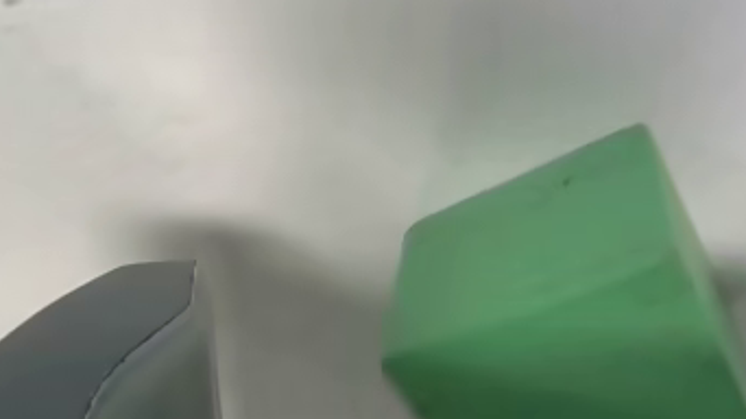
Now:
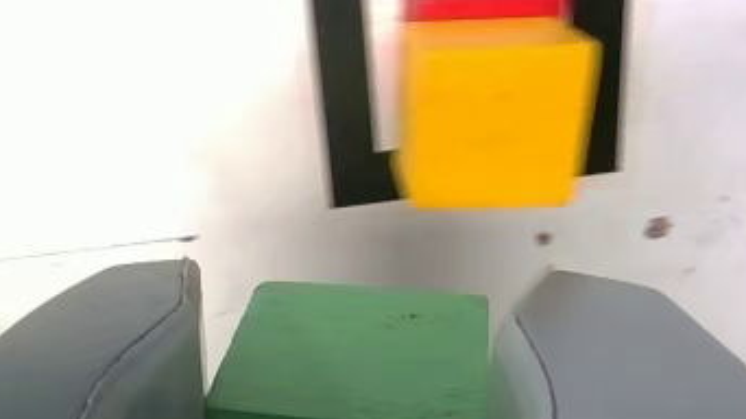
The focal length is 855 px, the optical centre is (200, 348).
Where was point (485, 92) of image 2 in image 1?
out of view
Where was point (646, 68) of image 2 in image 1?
out of view
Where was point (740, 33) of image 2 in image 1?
out of view
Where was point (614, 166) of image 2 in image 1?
out of view
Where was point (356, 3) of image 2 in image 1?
out of view
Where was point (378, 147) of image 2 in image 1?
out of view
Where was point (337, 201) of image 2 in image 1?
out of view
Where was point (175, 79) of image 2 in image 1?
out of view
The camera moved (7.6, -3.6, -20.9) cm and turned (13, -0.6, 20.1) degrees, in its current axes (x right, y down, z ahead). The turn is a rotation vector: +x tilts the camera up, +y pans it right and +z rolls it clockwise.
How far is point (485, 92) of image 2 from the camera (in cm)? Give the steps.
Match in image 1: out of view, so can't triangulate
Depth ≈ 20.4 cm
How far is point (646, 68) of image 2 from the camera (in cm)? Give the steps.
Match in image 1: out of view, so can't triangulate
Depth ≈ 27.0 cm
